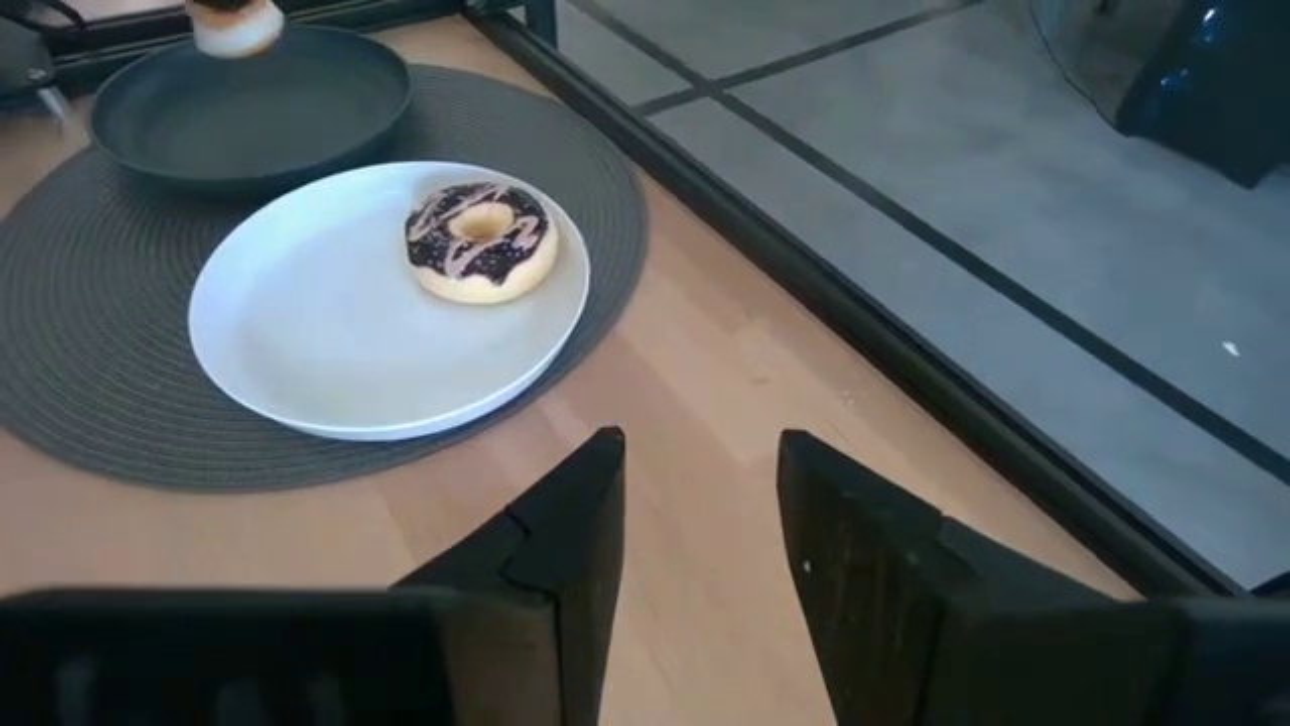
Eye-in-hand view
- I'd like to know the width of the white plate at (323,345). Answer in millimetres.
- It's about 193 millimetres across.
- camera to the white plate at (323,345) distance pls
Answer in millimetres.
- Maybe 324 millimetres.
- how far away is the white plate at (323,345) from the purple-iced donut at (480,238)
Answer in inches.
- approx 3.7 inches
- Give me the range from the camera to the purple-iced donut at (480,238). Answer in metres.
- I'd estimate 0.346 metres.
